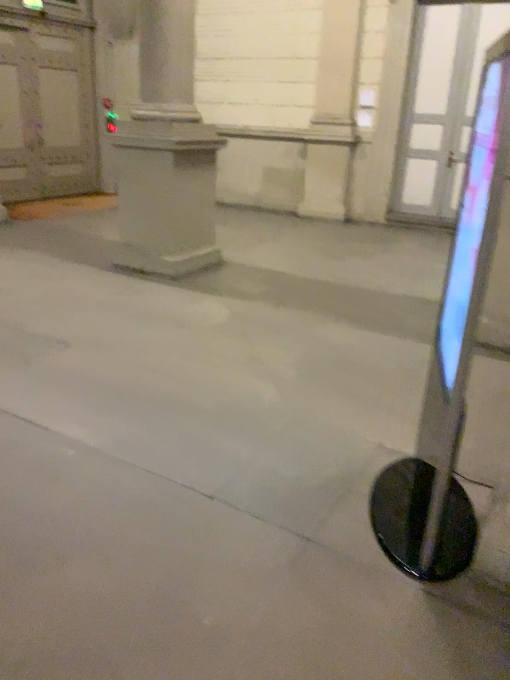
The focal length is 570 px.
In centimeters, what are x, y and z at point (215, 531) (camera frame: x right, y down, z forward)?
(-16, 80, 228)

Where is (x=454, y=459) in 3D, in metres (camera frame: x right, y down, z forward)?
(0.77, 0.49, 2.17)

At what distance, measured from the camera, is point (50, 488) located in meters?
2.47

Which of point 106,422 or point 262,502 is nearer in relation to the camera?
point 262,502

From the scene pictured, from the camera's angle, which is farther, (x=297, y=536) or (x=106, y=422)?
(x=106, y=422)

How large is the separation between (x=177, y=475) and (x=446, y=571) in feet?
3.95

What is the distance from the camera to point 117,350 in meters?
3.96

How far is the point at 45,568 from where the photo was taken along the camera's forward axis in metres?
2.05

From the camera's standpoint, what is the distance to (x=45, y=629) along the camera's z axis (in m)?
1.81

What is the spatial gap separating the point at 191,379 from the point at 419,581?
6.28ft

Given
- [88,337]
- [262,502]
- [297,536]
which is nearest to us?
[297,536]

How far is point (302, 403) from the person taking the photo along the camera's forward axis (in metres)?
3.35

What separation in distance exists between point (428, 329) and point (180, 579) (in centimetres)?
324

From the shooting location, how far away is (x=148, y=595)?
1.96 metres

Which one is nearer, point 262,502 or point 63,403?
point 262,502

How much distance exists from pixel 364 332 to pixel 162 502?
257 cm

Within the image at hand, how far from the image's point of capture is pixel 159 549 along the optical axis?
2162 millimetres

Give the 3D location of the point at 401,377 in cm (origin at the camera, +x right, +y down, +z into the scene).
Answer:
(97, 30, 375)

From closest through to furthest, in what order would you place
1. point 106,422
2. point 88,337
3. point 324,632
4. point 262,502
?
point 324,632, point 262,502, point 106,422, point 88,337

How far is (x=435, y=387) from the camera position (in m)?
3.55

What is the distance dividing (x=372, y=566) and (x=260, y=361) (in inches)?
76.3

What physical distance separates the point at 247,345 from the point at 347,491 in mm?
1784

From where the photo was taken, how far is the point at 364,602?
1971mm
